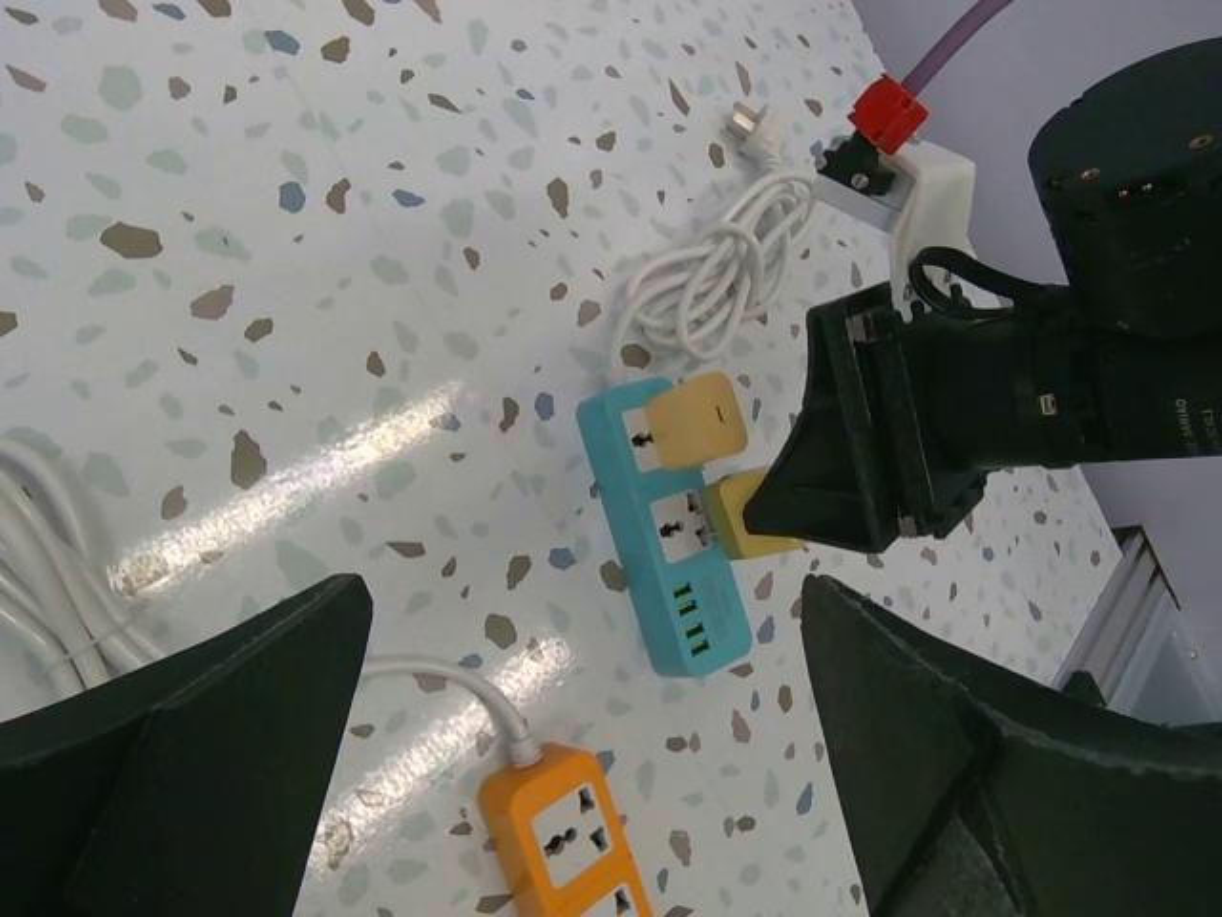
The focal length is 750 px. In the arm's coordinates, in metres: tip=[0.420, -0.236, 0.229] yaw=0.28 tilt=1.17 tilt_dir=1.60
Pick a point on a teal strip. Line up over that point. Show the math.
Teal strip: pixel (669, 554)
Spot straight below the gripper: (351, 626)
Gap right in the picture ≈ 0.151 m
Gap up in the picture ≈ 0.039 m
Picture right, in the arm's axes = (cos(yaw), sin(yaw)) = (cos(0.28), sin(0.28)) = (0.961, 0.276)
Picture up, in the arm's axes = (-sin(yaw), cos(yaw)) = (-0.276, 0.961)
Move = gap right · picture right + gap up · picture up = 0.151 · (0.961, 0.276) + 0.039 · (-0.276, 0.961) = (0.134, 0.079) m
New position = tip + move = (0.420, -0.236) + (0.134, 0.079) = (0.554, -0.157) m
Length of the move = √(0.134² + 0.079²) = 0.156 m
Already lined up (within 0.02 m)? 0.156 ≥ 0.02, so no
